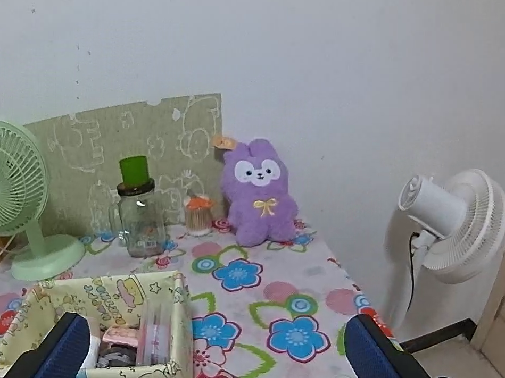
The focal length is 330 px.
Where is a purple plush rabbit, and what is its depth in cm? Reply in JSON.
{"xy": [255, 184], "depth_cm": 61.6}
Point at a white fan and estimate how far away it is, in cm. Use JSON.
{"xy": [462, 217], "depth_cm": 59.4}
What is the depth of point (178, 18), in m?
0.567
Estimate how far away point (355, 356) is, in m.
0.100
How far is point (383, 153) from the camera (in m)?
0.733
